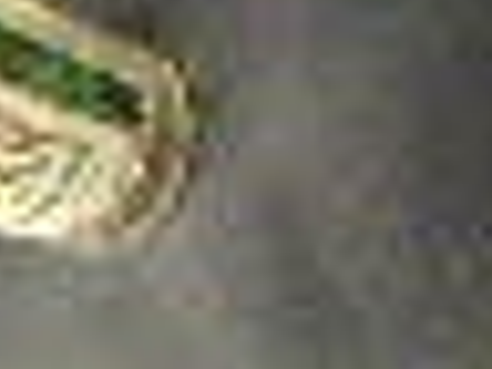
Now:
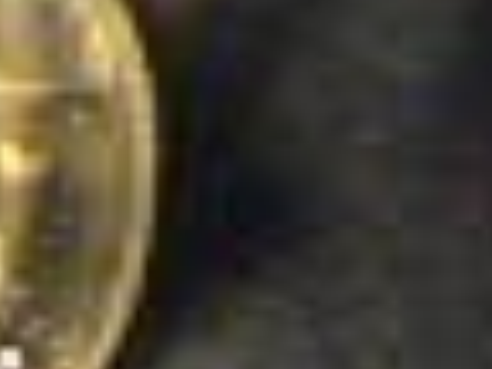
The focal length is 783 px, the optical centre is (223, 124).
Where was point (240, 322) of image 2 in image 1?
[217, 178]
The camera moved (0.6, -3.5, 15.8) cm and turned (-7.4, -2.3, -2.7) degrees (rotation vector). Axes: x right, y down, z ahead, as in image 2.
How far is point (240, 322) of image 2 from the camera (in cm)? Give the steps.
In image 1: (217, 178)
Lens distortion: small
Corrected for the turn = (217, 178) rotated by (7.4, 2.3, 2.7) degrees = (248, 77)
Shift in y = 77 - 322 = -245 px
Pixels from centre = 77 - 124 = -47 px
Depth = (focal length * move down - pixels from centre * move ahead) / shift = (783 * (-3.5) - (-47) * 15.8) / (-245) = (-2740.5 - (-742.6)) / (-245) = -1997.9 / (-245) = 8.2 cm
